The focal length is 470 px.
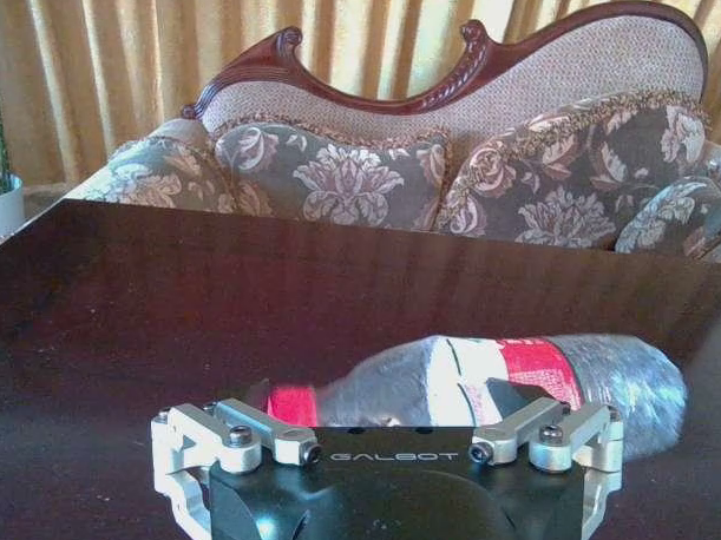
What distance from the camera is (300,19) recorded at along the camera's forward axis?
1.864m

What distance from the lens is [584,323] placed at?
1.200ft

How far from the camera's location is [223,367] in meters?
0.281

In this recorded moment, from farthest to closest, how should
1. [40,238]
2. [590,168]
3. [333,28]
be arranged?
[333,28] > [590,168] > [40,238]

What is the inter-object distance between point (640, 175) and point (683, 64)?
42.3 cm

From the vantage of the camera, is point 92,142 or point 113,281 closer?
point 113,281

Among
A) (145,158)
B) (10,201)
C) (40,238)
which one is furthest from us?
(10,201)

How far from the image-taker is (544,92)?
57.49 inches

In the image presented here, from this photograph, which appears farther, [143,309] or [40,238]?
[40,238]

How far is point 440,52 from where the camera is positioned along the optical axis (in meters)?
1.932

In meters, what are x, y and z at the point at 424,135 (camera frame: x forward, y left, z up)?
(1.414, -0.192, 0.408)

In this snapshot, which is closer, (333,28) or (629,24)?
(629,24)

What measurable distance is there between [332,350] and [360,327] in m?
0.034

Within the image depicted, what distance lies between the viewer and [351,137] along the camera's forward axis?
1.421 m

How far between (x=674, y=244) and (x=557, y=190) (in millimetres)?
334

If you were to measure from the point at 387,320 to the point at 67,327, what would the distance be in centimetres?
21.4

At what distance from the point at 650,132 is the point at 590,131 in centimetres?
16.5

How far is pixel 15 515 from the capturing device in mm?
194

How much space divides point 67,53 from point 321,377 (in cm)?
220.1

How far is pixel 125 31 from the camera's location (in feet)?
6.167

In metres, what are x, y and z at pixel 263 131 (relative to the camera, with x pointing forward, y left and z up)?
(1.304, 0.271, 0.388)

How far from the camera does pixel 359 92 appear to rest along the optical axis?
1.994 meters

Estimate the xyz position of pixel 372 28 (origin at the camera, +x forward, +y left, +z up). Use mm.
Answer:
(1887, -47, 974)
